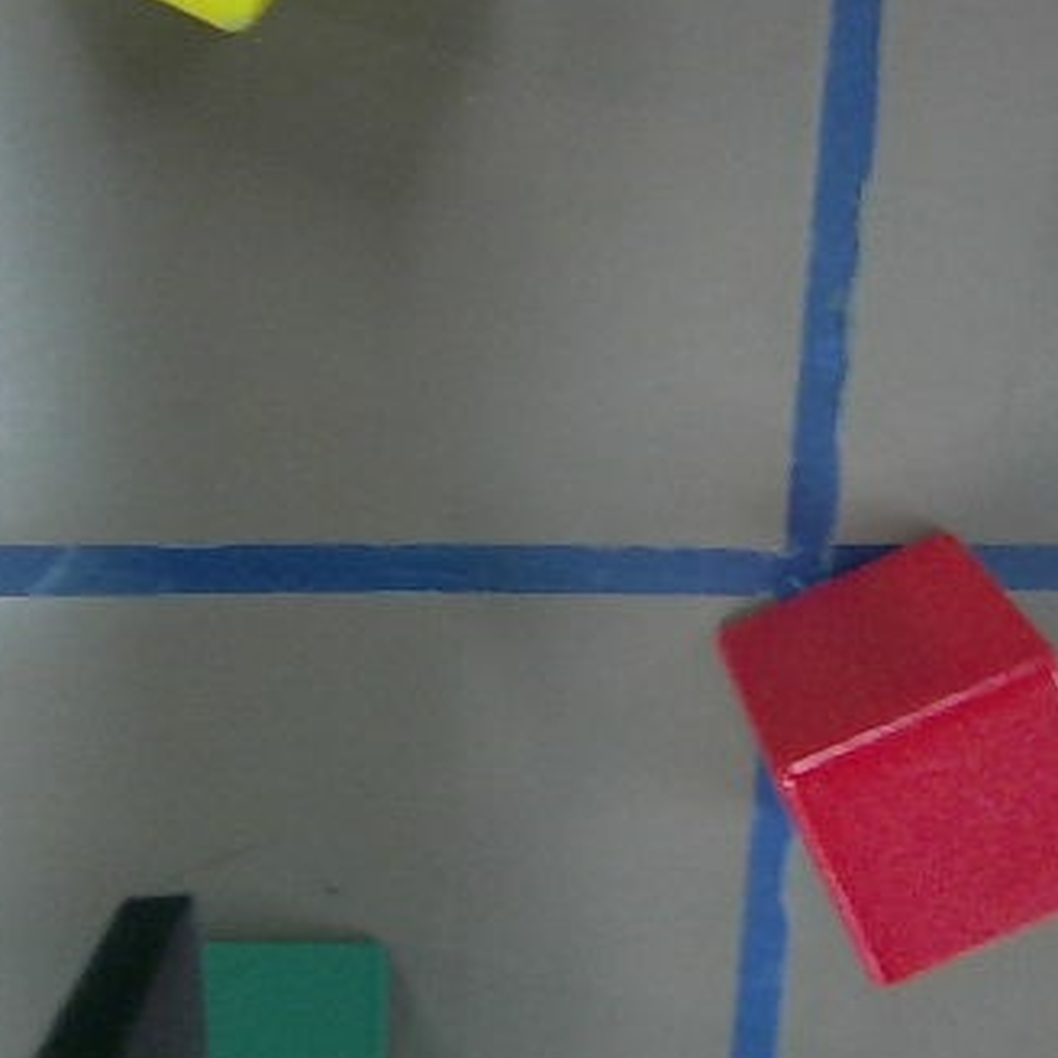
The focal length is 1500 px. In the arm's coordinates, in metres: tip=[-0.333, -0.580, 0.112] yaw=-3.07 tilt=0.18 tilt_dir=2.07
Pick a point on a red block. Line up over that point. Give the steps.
Red block: pixel (911, 704)
Going straight down, the gripper lands at: (548, 518)
Error right in the image: about 0.054 m
Error up in the image: about -0.018 m
Image right, in the arm's axes = (cos(yaw), sin(yaw)) = (cos(-3.07), sin(-3.07)) = (-0.997, -0.072)
Image up, in the arm's axes = (-sin(yaw), cos(yaw)) = (0.072, -0.997)
Move = error right * image right + error up * image up = 0.054 * (-0.997, -0.072) + (-0.018) * (0.072, -0.997) = (-0.055, 0.014) m
Target = tip + move = (-0.333, -0.580) + (-0.055, 0.014) = (-0.388, -0.566) m
Distance to move = sqrt((-0.055)^2 + 0.014^2) = 0.057 m
Lined up already (within 0.02 m)? 0.057 >= 0.02, so no
